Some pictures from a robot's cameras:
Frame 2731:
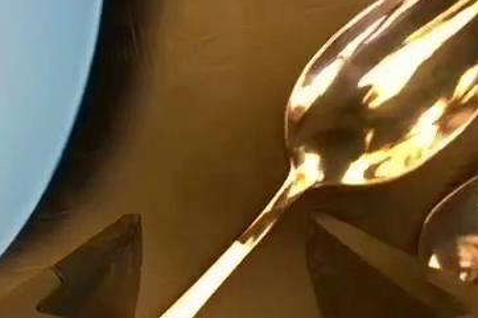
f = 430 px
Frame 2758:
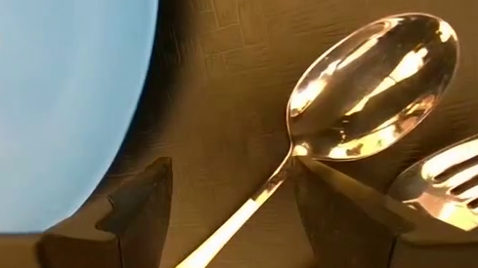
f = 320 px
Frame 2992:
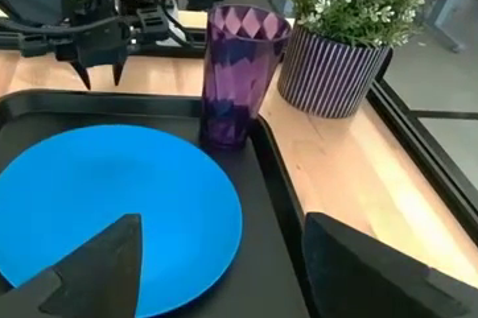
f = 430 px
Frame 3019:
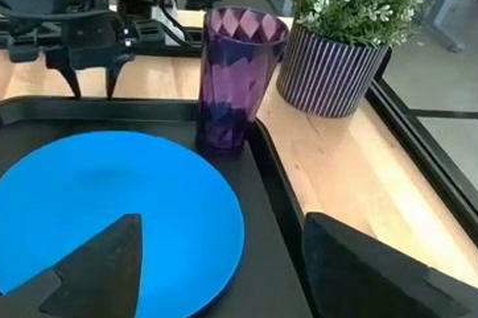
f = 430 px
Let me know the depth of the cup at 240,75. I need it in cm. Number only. 43.8
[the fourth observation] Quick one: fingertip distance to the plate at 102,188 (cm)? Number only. 34.4
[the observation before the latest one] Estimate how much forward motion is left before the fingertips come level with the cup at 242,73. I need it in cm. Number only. 34.7
